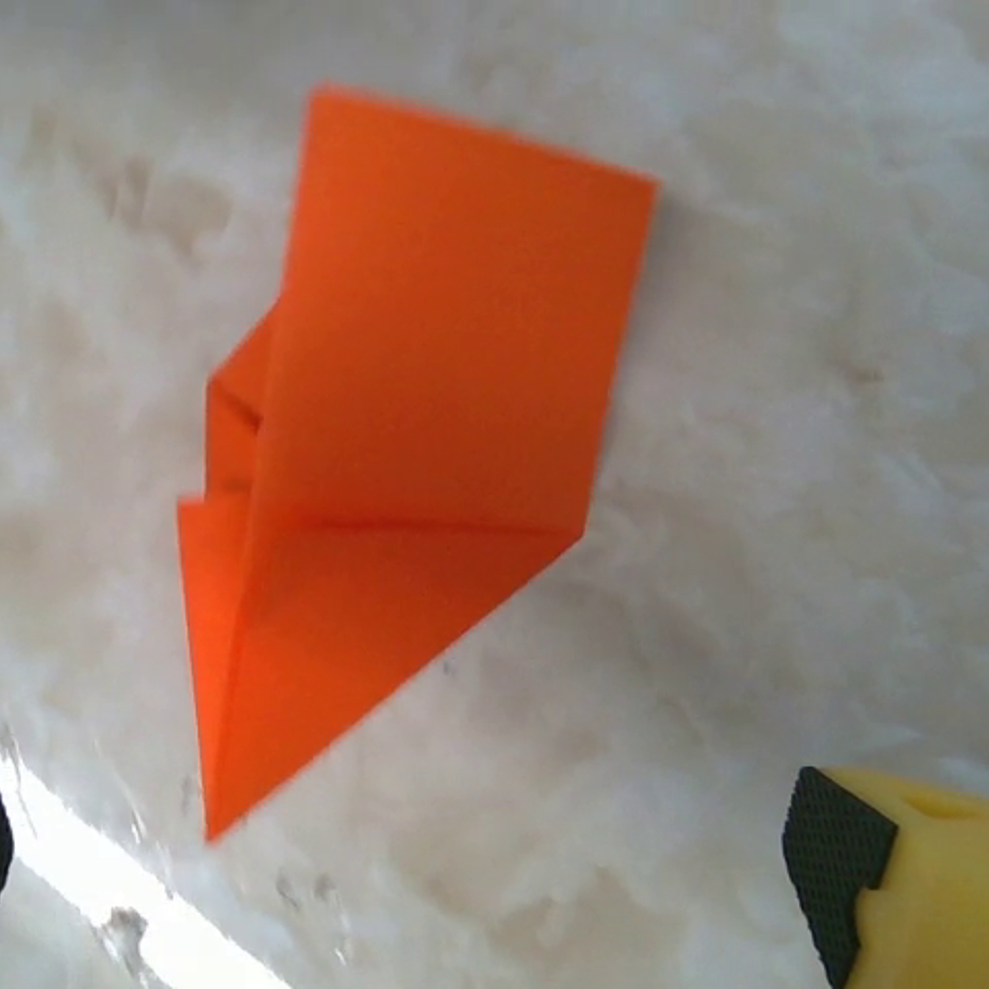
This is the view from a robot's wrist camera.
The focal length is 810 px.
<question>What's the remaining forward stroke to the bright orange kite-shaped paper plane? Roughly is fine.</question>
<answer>In the gripper's forward direction, the gap from the tips to the bright orange kite-shaped paper plane measures 13 cm.</answer>
